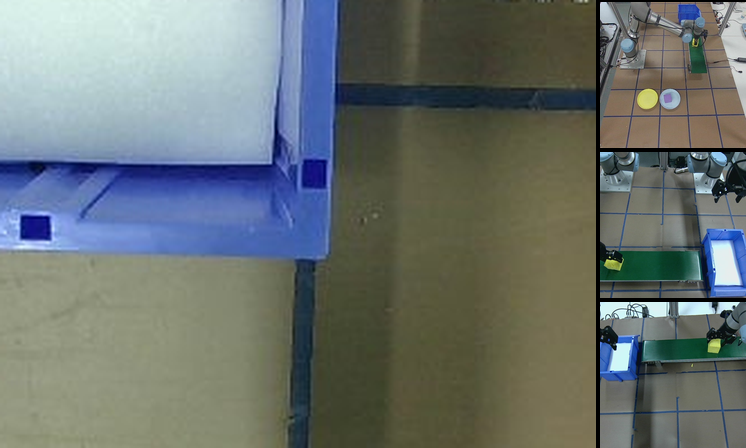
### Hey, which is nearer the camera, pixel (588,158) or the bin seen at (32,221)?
The bin seen at (32,221)

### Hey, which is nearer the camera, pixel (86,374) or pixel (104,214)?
Pixel (104,214)

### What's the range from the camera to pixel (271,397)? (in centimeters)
51.5 centimeters

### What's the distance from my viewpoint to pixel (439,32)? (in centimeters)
48.8 centimeters

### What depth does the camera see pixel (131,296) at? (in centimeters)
50.3 centimeters

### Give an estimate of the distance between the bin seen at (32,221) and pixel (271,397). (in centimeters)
19.6 centimeters

